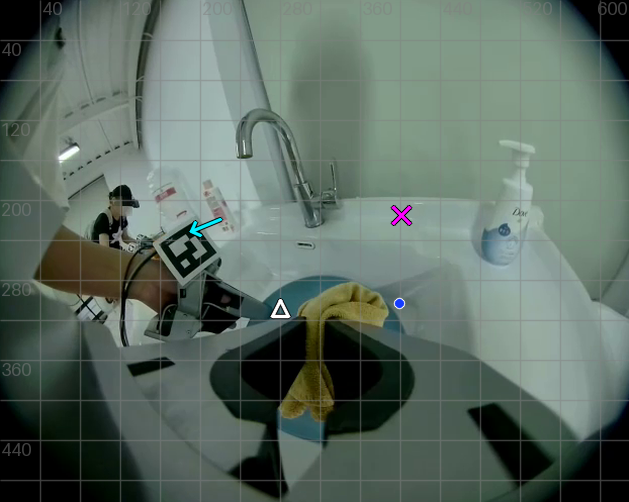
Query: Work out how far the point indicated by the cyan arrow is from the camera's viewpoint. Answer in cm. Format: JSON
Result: {"value_cm": 15.8}
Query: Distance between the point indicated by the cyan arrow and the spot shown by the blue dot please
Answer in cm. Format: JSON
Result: {"value_cm": 35.5}
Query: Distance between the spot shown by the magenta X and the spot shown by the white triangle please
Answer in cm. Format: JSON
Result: {"value_cm": 28.9}
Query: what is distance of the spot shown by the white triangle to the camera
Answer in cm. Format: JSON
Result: {"value_cm": 23.8}
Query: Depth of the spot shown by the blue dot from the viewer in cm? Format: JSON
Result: {"value_cm": 26.5}
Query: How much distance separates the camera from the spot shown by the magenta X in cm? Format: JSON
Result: {"value_cm": 28.2}
